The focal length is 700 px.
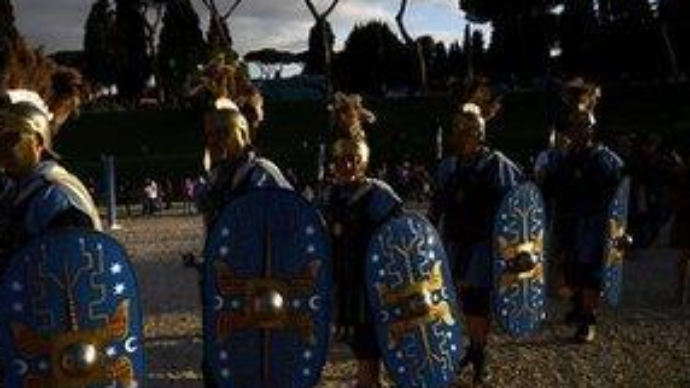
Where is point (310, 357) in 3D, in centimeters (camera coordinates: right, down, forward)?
(-19, 87, 366)

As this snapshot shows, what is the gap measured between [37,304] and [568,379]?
4.00 metres

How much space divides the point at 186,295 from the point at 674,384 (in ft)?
18.7

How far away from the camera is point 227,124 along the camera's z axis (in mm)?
3958

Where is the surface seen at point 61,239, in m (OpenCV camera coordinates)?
(-1.21, 0.19, 2.88)

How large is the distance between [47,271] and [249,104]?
2.31 m

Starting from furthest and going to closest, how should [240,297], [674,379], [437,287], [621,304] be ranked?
[621,304]
[674,379]
[437,287]
[240,297]

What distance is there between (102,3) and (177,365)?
46.6 meters

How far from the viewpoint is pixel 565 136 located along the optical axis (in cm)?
657

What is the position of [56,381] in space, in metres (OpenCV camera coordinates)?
(-1.25, 0.81, 2.86)

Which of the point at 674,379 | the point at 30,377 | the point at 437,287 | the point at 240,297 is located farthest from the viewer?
the point at 674,379

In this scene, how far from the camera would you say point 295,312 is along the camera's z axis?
12.1ft

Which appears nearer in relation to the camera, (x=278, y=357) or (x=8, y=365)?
(x=8, y=365)

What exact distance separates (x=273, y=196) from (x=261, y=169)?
267 mm

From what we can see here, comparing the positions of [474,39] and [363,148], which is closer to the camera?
[363,148]

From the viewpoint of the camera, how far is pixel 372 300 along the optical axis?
4.12 metres

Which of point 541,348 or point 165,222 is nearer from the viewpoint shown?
point 541,348

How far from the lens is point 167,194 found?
2489 centimetres

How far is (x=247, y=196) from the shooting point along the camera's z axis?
12.1 feet

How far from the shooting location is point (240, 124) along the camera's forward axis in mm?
4010

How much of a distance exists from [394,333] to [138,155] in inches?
1295

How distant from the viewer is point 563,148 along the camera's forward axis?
669cm

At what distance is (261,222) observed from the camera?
12.1 ft
